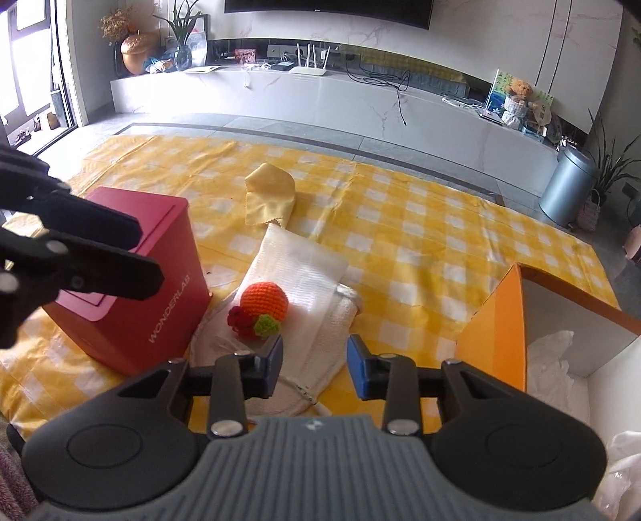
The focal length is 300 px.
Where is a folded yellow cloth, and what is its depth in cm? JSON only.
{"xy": [271, 196], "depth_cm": 37.7}
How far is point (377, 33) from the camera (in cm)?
125.1
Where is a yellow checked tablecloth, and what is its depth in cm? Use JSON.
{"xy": [421, 241], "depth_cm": 36.5}
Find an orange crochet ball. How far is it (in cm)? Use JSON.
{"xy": [265, 303], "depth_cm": 23.6}
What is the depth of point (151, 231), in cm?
17.8
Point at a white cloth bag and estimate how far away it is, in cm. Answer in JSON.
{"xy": [305, 269], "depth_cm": 28.6}
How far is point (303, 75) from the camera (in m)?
1.365
